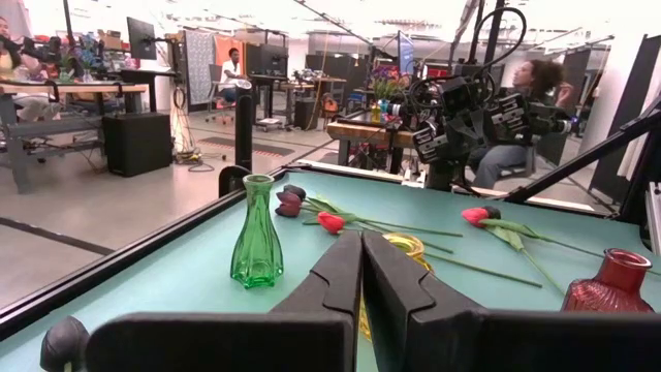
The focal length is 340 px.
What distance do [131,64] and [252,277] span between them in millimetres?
4361

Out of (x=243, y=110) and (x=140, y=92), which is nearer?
(x=243, y=110)

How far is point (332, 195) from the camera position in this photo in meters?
0.715

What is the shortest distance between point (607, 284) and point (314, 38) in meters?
5.690

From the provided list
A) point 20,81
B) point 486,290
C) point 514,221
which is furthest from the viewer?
point 20,81

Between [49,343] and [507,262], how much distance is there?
544 millimetres

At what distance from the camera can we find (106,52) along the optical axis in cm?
355.4

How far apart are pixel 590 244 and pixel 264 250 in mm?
556

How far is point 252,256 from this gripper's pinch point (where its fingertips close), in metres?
0.318

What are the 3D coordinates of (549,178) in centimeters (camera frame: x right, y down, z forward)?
(46.2, -2.2, 70.5)

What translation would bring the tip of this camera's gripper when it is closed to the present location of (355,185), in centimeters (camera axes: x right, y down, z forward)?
(4.4, -2.7, 67.2)

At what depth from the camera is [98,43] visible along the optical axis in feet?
10.917

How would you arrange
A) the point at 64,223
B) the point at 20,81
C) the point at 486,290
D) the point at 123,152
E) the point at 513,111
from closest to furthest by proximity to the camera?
the point at 486,290, the point at 513,111, the point at 64,223, the point at 20,81, the point at 123,152

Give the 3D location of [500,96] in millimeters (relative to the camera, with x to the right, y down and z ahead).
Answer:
(279, -153, 551)

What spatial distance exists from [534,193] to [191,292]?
686mm

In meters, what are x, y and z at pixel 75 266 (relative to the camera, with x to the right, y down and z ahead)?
(-1.464, 0.441, 1.886)

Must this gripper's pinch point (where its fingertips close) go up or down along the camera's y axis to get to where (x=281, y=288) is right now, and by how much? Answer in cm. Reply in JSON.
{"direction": "down", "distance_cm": 10.3}

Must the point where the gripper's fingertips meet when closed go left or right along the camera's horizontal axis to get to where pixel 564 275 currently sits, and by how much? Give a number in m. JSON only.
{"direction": "right", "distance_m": 0.324}

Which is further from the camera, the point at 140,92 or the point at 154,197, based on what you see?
the point at 140,92

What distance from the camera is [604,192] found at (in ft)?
11.643

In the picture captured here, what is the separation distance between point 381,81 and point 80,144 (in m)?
2.955

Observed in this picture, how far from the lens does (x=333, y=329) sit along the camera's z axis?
34mm

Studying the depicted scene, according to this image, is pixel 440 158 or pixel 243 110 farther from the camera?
pixel 243 110

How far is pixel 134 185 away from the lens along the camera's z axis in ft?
10.242

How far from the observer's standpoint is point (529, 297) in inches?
16.60

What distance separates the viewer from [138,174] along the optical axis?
11.097 feet

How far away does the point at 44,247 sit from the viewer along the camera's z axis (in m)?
2.042
